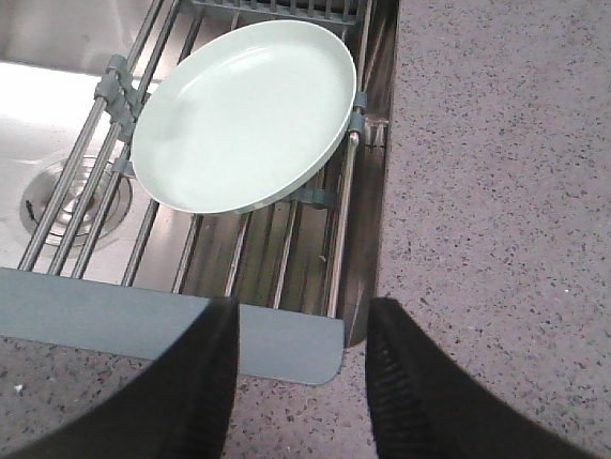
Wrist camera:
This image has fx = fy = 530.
Given the spot at (458, 122) and the spot at (601, 291), return the one closer to the camera. the spot at (601, 291)
How much farther from the viewer is the speckled counter at (521, 178) than the spot at (458, 418)? No need to be exact. about 0.26 m
Guess how far the spot at (583, 171) is from the lens. No need to be exact. about 0.34 m
What's the camera's distance to the spot at (610, 132)? No need to be exact. about 0.36 m
How far is the spot at (443, 127) from me, looking through this camera? No need to be exact. about 0.35 m
depth of the spot at (392, 217)
No need to be exact. about 0.32 m
